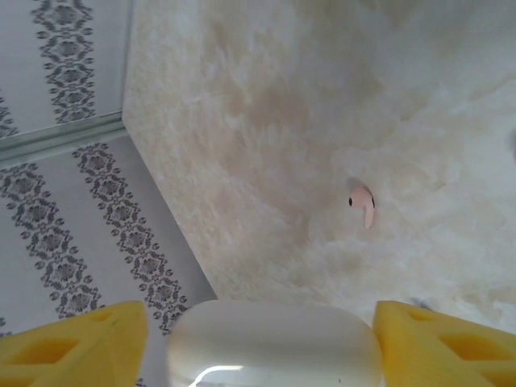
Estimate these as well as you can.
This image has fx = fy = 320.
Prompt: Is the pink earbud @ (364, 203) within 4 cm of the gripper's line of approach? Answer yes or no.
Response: no

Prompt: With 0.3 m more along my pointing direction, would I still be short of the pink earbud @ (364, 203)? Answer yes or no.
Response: no

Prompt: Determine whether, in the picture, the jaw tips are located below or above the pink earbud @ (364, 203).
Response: The jaw tips appear below the pink earbud @ (364, 203) in the picture.

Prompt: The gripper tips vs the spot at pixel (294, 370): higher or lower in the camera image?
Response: In the camera image, the gripper tips appear higher than the spot at pixel (294, 370).

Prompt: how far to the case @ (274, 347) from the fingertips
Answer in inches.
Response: It's 0.7 in.

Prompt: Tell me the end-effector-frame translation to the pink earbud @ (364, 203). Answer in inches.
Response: Shift 3.0 in to the right, 1.2 in down and 5.2 in forward.

